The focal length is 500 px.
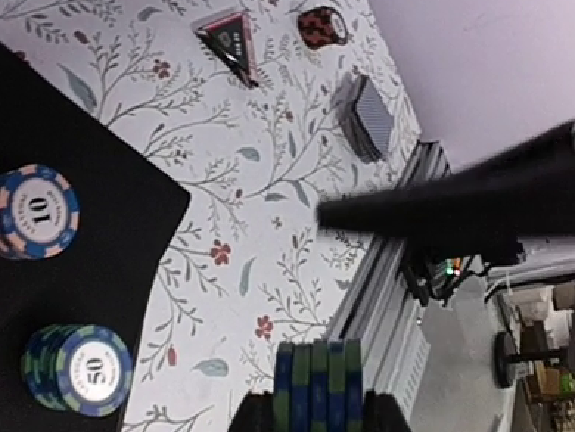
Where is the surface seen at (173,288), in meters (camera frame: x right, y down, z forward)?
(-0.065, 0.042, 0.282)

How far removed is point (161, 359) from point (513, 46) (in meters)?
0.633

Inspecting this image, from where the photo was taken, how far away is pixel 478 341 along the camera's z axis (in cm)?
76.2

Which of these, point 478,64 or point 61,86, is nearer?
point 61,86

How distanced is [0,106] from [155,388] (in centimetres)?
16.2

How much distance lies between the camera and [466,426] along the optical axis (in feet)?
2.125

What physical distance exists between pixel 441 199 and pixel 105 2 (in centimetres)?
26.6

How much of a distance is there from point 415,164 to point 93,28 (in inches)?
19.72

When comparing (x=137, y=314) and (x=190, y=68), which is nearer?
(x=137, y=314)

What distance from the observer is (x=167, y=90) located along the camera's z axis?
304 mm

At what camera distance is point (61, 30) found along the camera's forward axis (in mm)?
241

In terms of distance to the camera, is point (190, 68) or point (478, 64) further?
point (478, 64)

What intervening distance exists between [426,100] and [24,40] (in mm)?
637

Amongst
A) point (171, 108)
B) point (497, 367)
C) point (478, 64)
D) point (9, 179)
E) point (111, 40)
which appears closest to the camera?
point (9, 179)

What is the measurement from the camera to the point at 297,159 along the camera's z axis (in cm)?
41.6

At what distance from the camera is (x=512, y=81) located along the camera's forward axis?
67.2 cm

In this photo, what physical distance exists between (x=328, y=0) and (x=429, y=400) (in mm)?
482

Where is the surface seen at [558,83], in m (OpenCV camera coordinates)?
(0.396, -0.188, 0.643)

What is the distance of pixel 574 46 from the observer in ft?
1.981

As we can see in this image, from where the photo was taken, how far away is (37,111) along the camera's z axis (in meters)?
0.218

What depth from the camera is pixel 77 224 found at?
9.12 inches

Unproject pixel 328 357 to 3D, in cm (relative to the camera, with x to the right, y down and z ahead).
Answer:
(0.8, 2.9, 9.9)

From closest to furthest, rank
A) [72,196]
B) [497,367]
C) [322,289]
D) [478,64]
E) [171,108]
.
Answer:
[72,196] → [171,108] → [322,289] → [478,64] → [497,367]
